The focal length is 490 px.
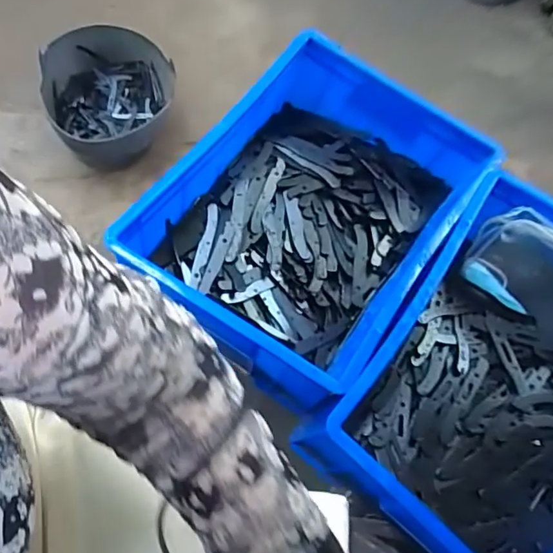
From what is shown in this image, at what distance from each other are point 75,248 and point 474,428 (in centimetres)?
54.7

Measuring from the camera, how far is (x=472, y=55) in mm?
1990

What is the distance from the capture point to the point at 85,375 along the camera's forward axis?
0.194 metres

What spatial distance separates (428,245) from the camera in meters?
0.608

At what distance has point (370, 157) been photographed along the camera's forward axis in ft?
2.454

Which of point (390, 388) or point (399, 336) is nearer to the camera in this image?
point (399, 336)

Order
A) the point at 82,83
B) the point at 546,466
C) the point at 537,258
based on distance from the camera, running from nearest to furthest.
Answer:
the point at 546,466
the point at 537,258
the point at 82,83

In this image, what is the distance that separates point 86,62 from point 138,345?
59.41 inches

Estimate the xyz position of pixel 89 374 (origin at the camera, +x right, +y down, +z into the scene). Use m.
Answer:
(-0.081, 0.043, 0.195)

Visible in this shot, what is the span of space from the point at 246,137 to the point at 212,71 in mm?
1374

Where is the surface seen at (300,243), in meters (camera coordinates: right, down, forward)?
(0.025, -0.040, 0.672)

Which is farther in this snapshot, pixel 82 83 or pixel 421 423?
pixel 82 83

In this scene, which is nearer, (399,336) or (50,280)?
(50,280)

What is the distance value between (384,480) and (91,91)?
1.420 meters

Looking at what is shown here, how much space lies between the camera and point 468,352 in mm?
647

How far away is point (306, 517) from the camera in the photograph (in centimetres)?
26.6

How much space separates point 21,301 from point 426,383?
1.762 ft

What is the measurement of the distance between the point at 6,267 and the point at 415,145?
2.211 ft

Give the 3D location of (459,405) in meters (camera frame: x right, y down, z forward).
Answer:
(0.207, 0.155, 0.614)

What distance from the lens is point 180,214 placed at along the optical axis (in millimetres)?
624

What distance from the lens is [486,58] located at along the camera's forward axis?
1.977 m

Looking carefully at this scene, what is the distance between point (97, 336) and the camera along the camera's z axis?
0.189m

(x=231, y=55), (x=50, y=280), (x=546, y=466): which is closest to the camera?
(x=50, y=280)
